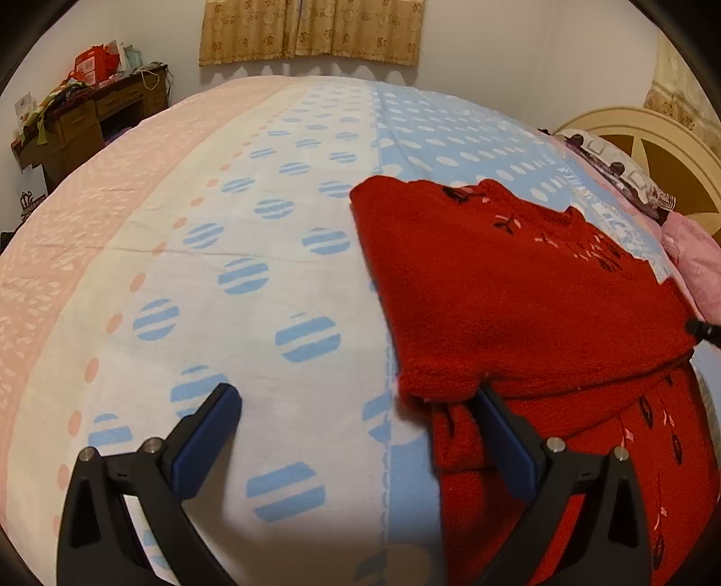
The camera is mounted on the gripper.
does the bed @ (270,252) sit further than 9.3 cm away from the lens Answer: Yes.
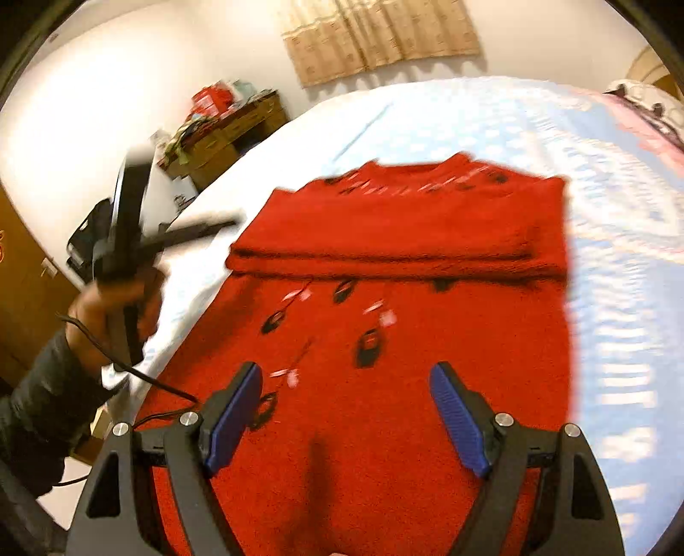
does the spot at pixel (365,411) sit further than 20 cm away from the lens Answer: No.
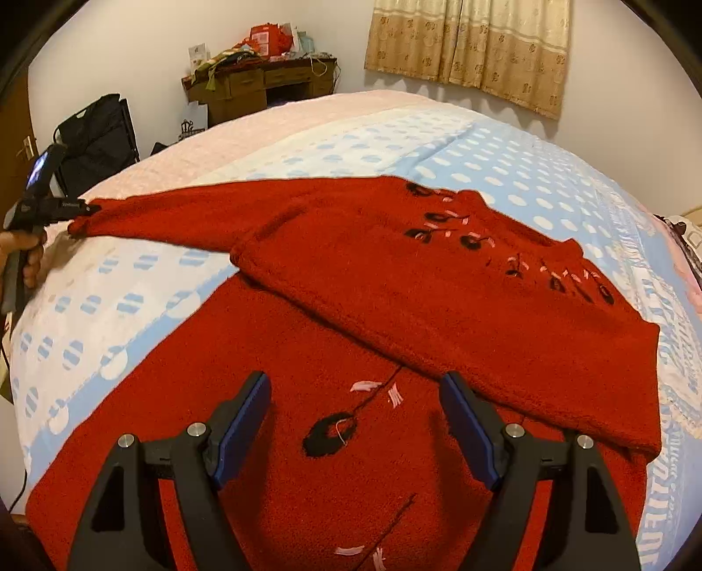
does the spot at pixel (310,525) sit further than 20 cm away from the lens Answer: No.
